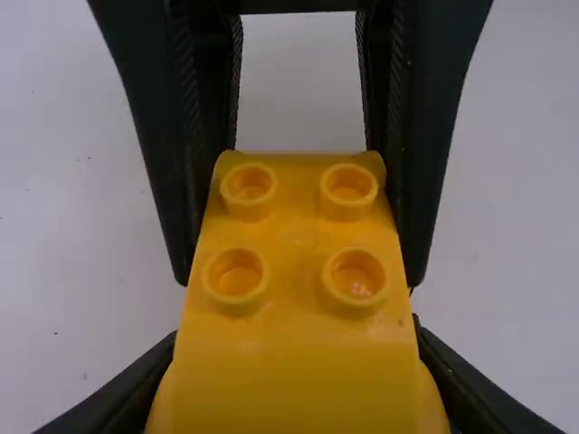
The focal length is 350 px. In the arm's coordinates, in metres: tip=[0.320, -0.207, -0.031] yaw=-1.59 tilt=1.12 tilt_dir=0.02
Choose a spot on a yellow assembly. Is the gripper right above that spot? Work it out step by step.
Yellow assembly: at (294, 316)
Where the gripper would land: (299, 348)
Error right in the picture ~ 0.002 m
Error up in the picture ~ -0.009 m (as if seen from straight overhead; perspective puts the point's pixel above the landing spot)
Picture right, in the arm's axes = (cos(yaw), sin(yaw)) = (cos(-1.59), sin(-1.59)) = (-0.019, -1.000)
Picture up, in the arm's axes = (-sin(yaw), cos(yaw)) = (1.000, -0.019)
Move = error right * picture right + error up * picture up = 0.002 * (-0.019, -1.000) + (-0.009) * (1.000, -0.019) = (-0.009, -0.002) m
New position = tip + move = (0.320, -0.207) + (-0.009, -0.002) = (0.311, -0.209) m
Length of the move = sqrt((-0.009)**2 + (-0.002)**2) = 0.009 m
Lined up (within 0.02 m)? 0.009 < 0.02, so yes
